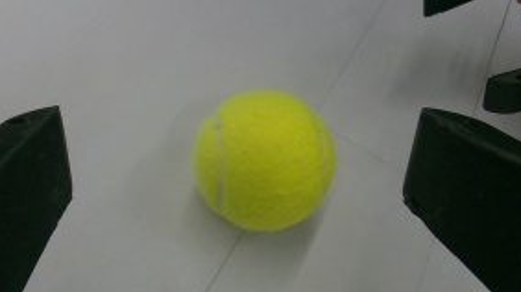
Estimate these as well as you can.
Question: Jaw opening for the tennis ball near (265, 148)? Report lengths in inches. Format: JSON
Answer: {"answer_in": 2.4}

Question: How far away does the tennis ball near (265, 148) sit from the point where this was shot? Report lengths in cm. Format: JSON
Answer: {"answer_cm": 16.3}

